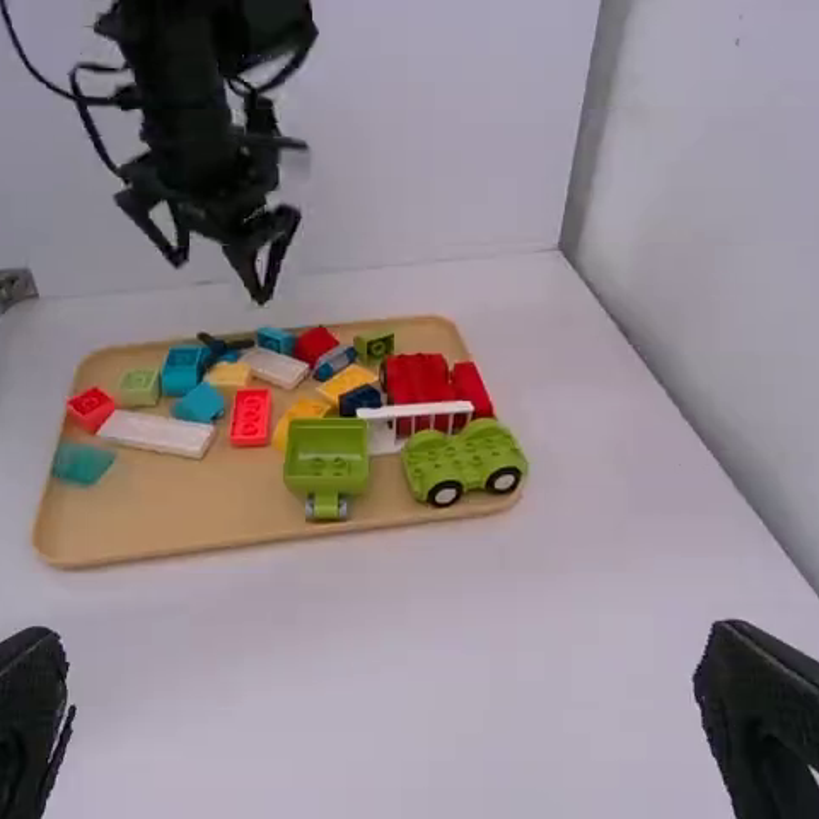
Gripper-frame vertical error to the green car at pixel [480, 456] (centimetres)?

Down: 18.7 centimetres.

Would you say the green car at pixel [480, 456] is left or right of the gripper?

Right.

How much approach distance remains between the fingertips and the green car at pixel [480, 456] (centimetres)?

39.5 centimetres.

